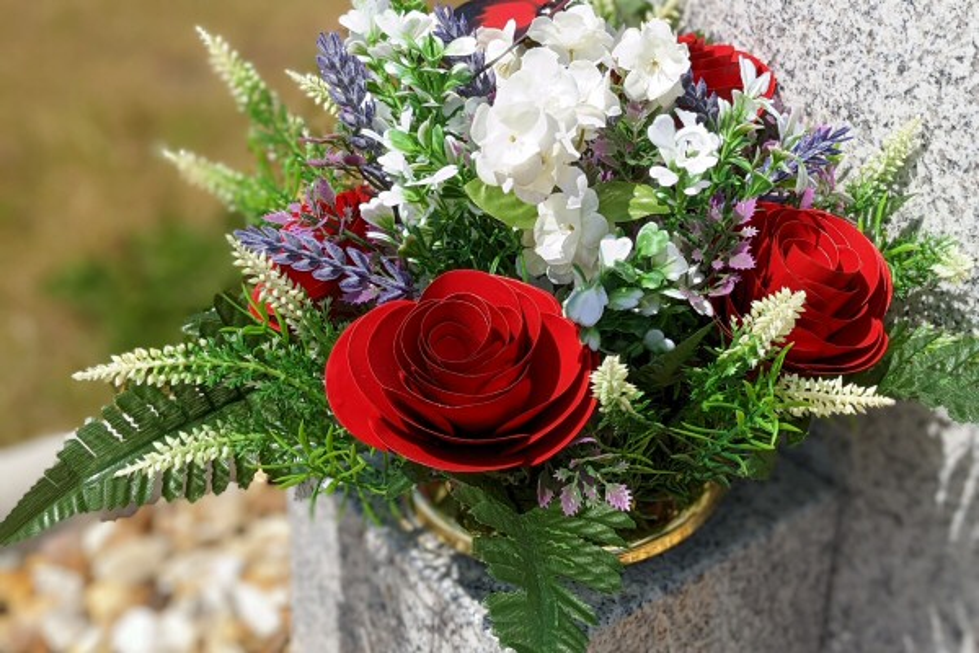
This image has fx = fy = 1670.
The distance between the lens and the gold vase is 0.64 m.
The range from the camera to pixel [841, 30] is 0.64 m.
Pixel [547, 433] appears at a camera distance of 0.53 m.
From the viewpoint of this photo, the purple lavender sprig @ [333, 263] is 0.56 m away.
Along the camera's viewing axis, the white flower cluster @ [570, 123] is 0.53 m out.
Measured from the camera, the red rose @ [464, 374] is 0.53 m away.
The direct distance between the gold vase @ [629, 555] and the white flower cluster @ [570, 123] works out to 0.19 m.
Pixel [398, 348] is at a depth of 0.53 m.
